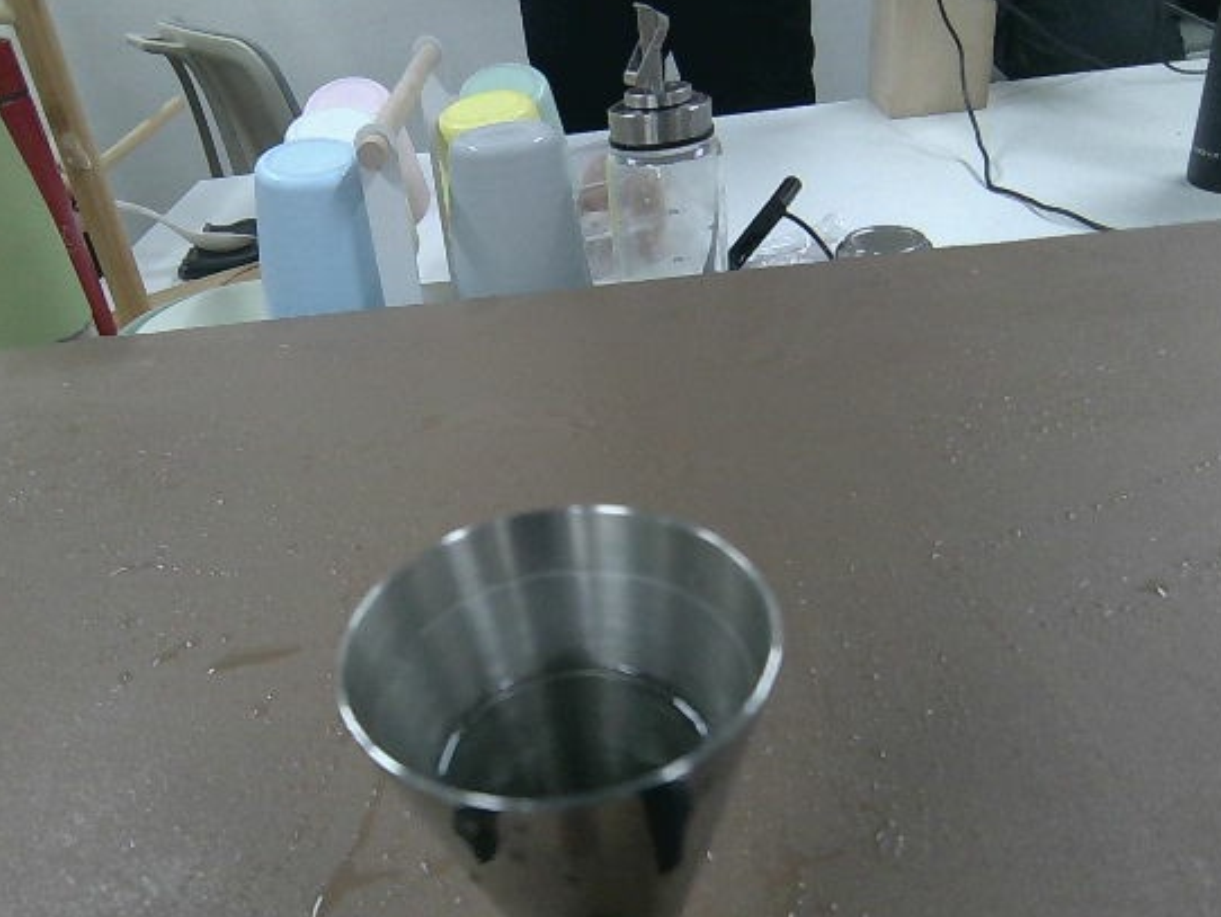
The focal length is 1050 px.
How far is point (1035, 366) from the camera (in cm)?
37.7
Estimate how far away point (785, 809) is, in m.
0.229
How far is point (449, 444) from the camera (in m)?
0.381
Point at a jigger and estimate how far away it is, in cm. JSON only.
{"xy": [559, 679], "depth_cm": 13.6}
